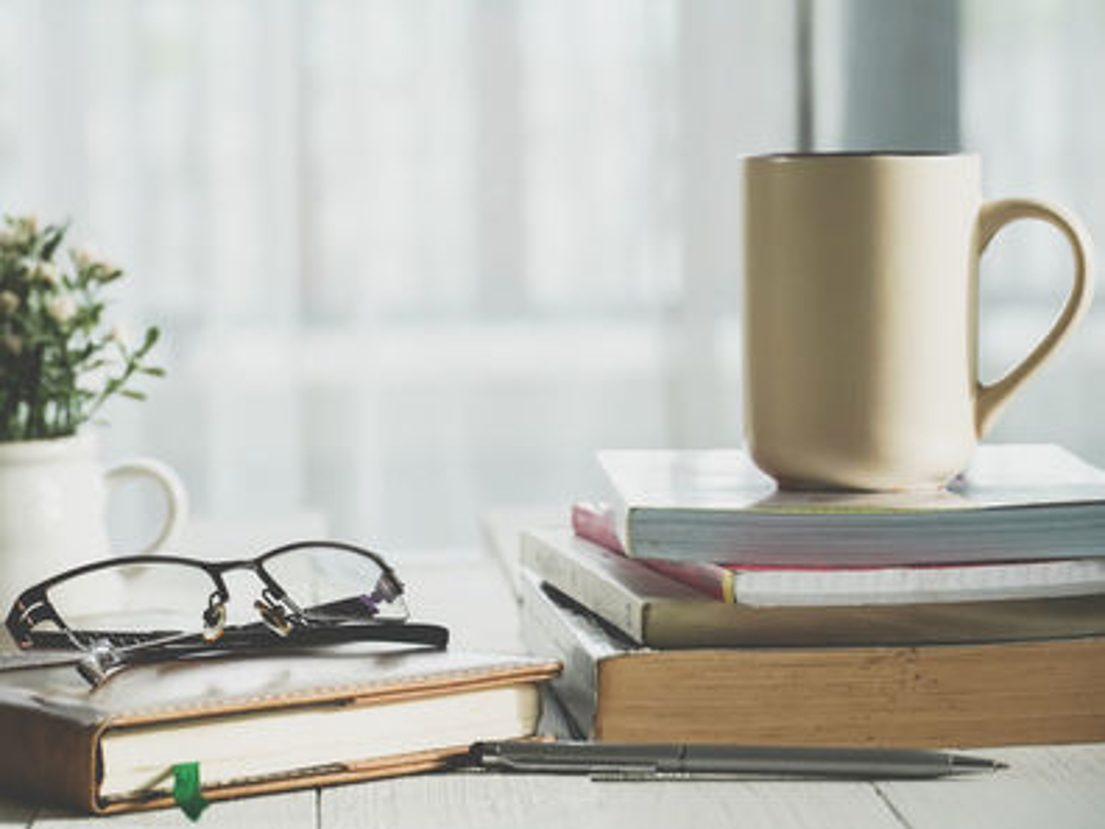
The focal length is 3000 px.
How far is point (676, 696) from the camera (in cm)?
82.8
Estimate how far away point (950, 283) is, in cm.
86.2
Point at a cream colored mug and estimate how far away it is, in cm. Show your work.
Pixel: (877, 316)
Endpoints: (846, 487), (905, 154)
Size in pixels = sqrt((905 - 846)^2 + (487 - 154)^2) = 338 px
True size ≈ 9.7 cm
Depth = focal length * true size / size in pixels = 3000 * 9.7 / 338 = 86.1 cm
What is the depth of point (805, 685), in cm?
82.9
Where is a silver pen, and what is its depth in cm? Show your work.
Pixel: (721, 763)
Endpoints: (470, 757), (1000, 763)
Size in pixels = sqrt((1000 - 470)^2 + (763 - 757)^2) = 530 px
True size ≈ 14.3 cm
Depth = focal length * true size / size in pixels = 3000 * 14.3 / 530 = 80.9 cm
